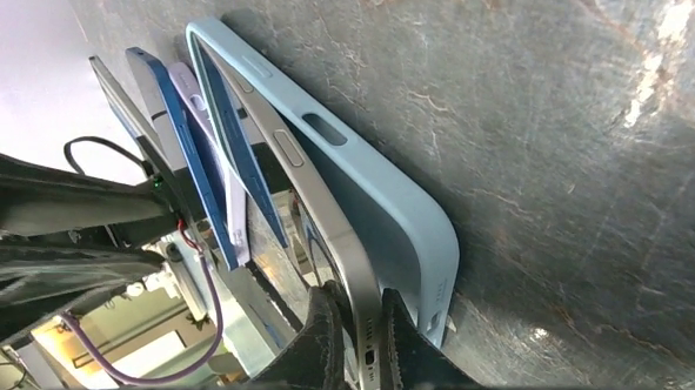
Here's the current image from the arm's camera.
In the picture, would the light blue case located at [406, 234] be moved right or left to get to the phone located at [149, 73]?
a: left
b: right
a
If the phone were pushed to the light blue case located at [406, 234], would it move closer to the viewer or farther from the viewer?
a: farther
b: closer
b
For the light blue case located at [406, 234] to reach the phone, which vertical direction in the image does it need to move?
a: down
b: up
b
